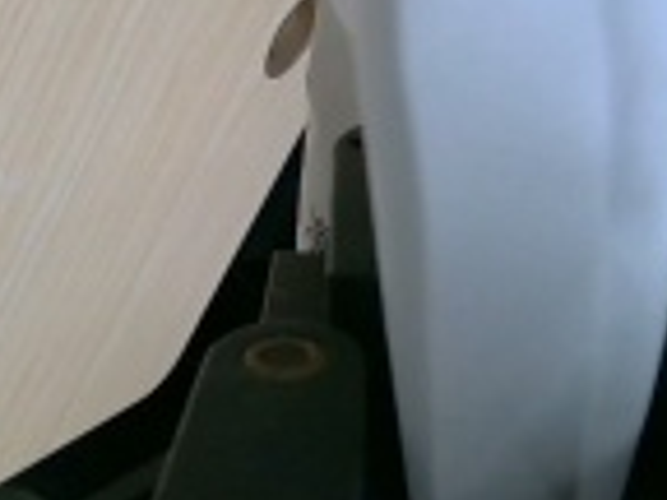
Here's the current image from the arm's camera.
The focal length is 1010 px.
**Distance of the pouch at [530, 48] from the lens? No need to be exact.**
0.05 m

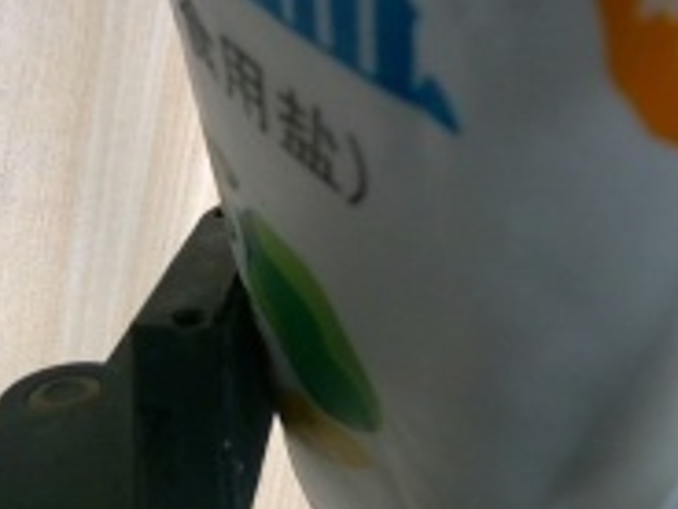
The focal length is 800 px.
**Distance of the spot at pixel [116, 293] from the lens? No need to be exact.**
0.22 m

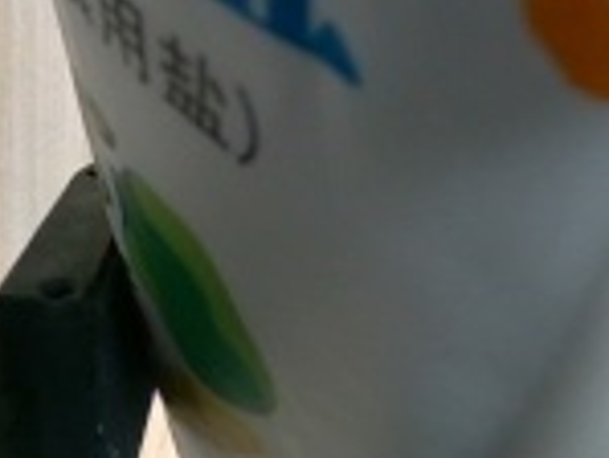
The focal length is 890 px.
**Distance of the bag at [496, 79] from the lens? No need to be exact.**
0.04 m

